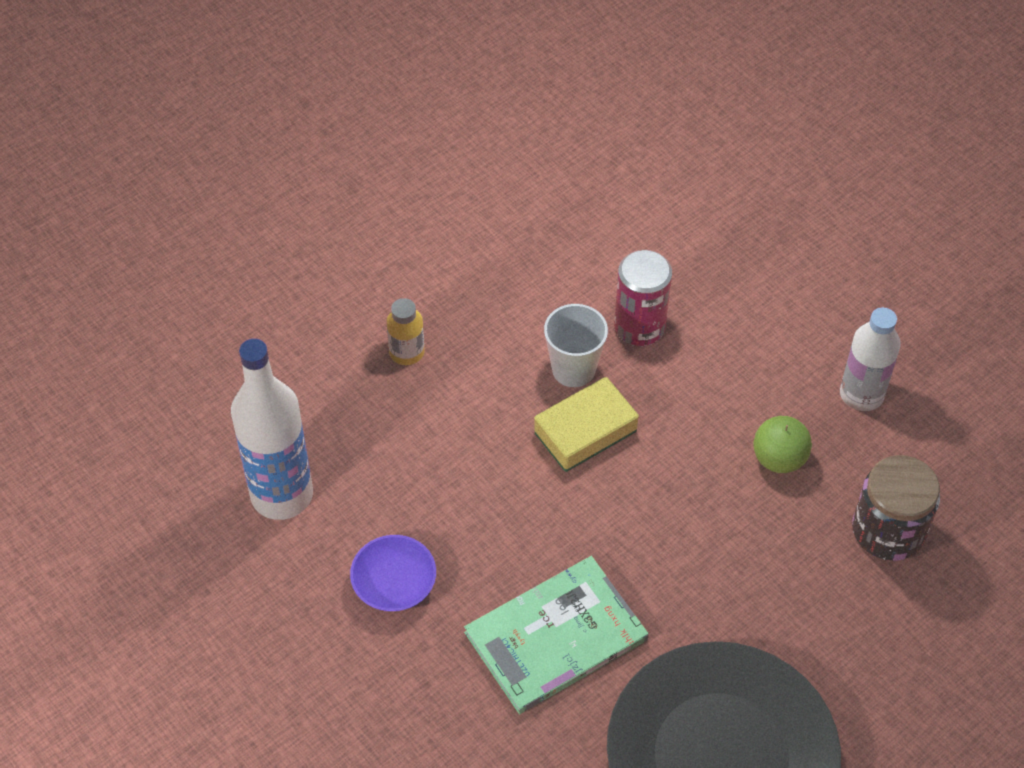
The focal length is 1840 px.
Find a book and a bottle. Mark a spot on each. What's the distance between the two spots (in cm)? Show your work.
Book: pixel (555, 634), depth ~ 210.2 cm
Bottle: pixel (270, 438), depth ~ 205.2 cm
Offset in the image plane ~ 39.1 cm
Depth offset = 210.2 - 205.2 = 5.0 cm
Straight-line distance = sqrt(offset in the image plane**2 + depth offset**2) = sqrt(39.1**2 + 5.0**2) = 39.4 cm
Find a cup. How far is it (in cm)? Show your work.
Location: (575, 343)
Edge pixels: (570, 304), (586, 383)
Apparent size = sqrt((586 - 570)**2 + (383 - 304)**2) = 81 px
True size ~ 10.1 cm
Distance = focal length * true size / apparent size = 1840 * 10.1 / 81 = 229.4 cm
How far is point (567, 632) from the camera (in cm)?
210.3
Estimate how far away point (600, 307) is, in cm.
237.8
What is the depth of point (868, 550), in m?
2.17
